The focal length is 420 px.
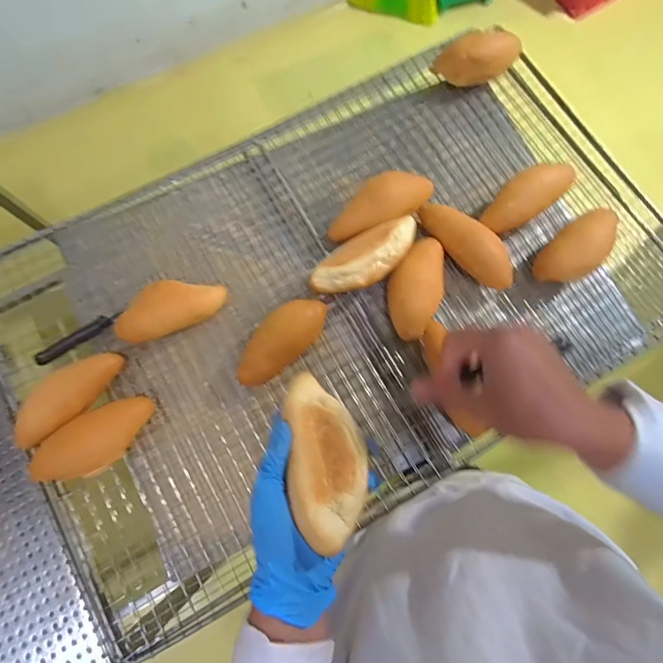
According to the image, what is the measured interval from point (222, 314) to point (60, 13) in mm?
1531

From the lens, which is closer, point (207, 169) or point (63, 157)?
point (207, 169)

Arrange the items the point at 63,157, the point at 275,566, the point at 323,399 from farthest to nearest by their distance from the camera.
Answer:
the point at 63,157 > the point at 323,399 > the point at 275,566

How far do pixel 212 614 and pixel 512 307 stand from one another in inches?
21.02

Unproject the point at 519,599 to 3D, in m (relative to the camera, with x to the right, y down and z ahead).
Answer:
(0.128, 0.183, 0.279)

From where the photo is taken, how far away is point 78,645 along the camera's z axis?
48.6 cm

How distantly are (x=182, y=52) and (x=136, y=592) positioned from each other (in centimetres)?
188.1

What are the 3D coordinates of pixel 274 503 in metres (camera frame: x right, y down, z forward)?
(-0.043, 0.131, 0.317)

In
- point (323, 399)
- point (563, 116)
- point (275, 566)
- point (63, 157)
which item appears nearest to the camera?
point (275, 566)

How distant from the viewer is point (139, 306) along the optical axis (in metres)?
0.53

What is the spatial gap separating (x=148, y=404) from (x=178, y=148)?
5.639 ft

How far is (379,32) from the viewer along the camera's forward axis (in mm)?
1693

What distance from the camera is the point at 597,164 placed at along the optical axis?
62.4 centimetres

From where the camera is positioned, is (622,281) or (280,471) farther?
(622,281)

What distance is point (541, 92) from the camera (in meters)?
0.66

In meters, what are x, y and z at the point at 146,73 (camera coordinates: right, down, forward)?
(-0.724, -1.010, 1.684)

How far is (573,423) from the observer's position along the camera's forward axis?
0.29 meters

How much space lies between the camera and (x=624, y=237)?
0.60 metres

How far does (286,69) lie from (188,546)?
6.173ft

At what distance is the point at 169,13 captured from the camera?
1580 millimetres

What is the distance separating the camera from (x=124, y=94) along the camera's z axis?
5.564 feet

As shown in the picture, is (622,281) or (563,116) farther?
(563,116)

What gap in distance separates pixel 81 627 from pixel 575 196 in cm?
86.5
